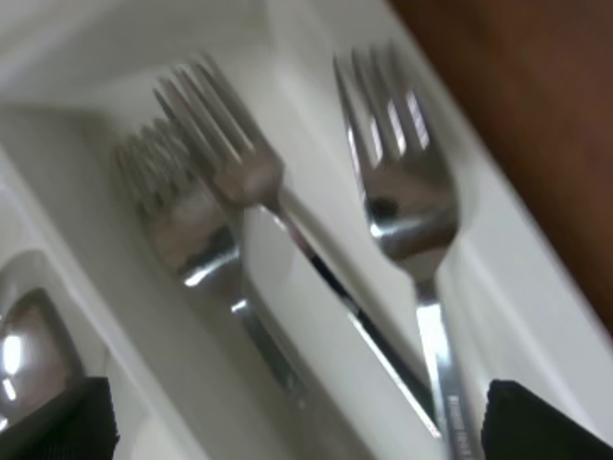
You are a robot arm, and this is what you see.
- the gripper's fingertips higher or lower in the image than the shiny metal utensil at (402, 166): lower
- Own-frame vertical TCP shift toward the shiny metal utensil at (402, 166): up
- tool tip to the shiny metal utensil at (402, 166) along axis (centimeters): 8.1
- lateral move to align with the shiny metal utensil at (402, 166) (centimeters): 3.2 right
